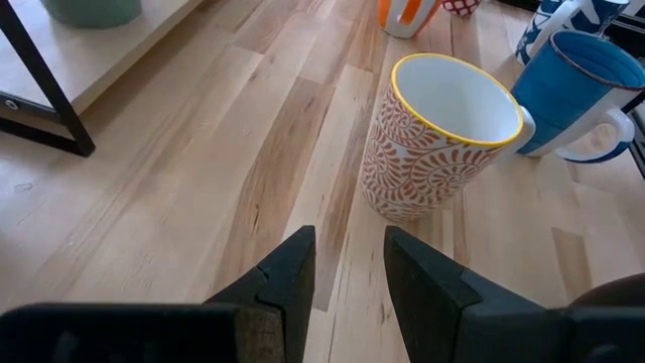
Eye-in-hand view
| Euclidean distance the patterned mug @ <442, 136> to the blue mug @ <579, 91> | 18.3 cm. |
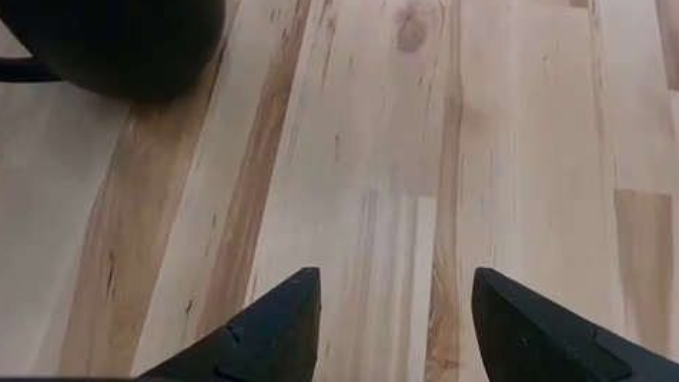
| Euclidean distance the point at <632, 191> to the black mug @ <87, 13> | 27.7 cm. |
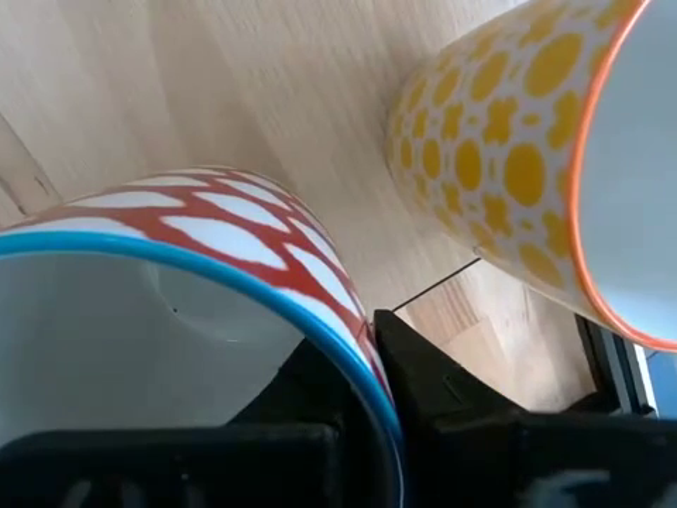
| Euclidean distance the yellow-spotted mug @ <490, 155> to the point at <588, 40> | 2.9 cm. |
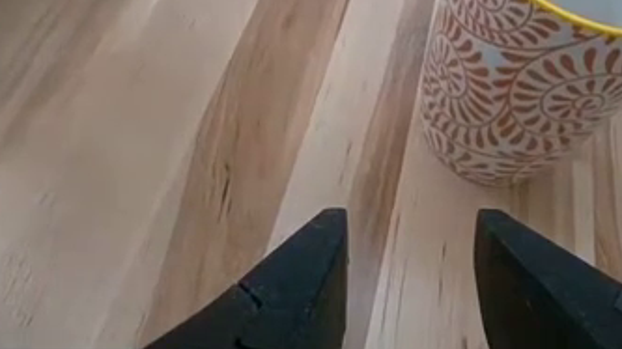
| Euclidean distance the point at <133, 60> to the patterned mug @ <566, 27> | 18.7 cm. |
